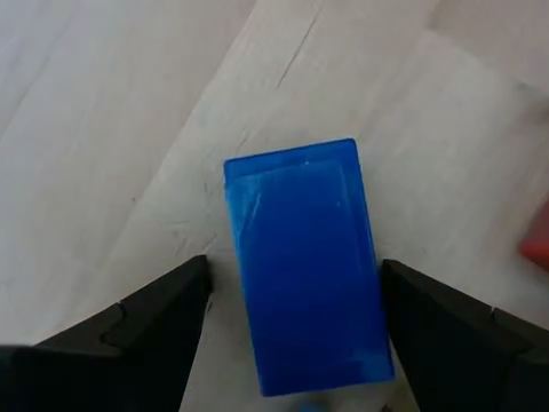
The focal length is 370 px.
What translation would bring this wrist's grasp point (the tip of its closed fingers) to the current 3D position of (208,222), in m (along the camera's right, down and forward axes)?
(-0.022, -0.016, -0.012)

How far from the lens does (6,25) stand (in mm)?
96

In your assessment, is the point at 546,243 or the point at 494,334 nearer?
the point at 494,334

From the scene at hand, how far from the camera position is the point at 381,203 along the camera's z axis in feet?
0.33

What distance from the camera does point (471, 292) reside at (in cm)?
10.0

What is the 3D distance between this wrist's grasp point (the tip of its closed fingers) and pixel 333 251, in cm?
3.1

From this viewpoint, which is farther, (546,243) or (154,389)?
(546,243)

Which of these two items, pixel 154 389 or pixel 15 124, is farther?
pixel 15 124

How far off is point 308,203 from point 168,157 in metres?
0.04

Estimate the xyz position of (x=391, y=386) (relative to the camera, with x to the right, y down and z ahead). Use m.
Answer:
(0.031, 0.048, 0.100)

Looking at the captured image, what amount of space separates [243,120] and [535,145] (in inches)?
3.06

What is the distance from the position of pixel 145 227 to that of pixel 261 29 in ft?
0.20

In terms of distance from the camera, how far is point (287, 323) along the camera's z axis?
8.2 centimetres

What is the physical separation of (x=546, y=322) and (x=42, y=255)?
136mm

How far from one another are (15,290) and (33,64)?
0.06 metres

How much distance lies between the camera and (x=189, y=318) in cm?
8.6

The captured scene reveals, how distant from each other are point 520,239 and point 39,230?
0.423 feet

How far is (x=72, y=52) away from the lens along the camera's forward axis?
0.10m

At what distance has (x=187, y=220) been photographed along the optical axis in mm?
98

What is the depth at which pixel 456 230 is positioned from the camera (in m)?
0.10

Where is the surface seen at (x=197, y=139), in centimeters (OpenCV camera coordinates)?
(-2.1, -1.8, 9.8)

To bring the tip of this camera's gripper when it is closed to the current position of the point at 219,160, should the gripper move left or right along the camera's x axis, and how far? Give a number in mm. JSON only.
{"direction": "left", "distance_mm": 20}

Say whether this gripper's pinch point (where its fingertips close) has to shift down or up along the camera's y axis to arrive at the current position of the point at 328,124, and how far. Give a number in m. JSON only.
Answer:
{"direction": "up", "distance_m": 0.042}

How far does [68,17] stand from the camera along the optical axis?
0.10 m

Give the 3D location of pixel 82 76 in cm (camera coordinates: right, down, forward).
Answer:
(-5.1, -3.5, 9.6)
